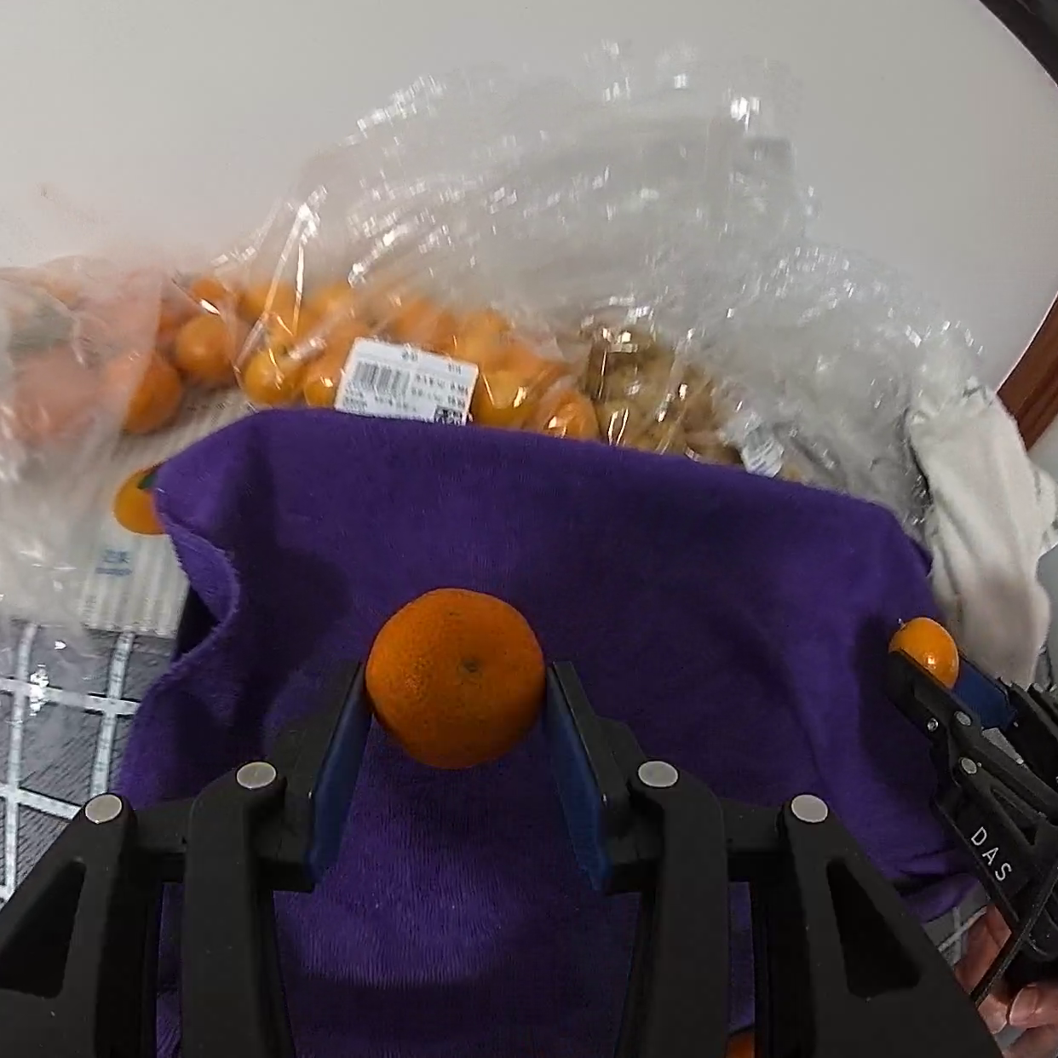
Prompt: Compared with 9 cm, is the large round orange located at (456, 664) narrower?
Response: Yep

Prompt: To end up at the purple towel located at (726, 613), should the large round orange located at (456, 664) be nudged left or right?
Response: Right

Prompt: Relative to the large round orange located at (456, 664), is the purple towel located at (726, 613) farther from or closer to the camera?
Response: Farther

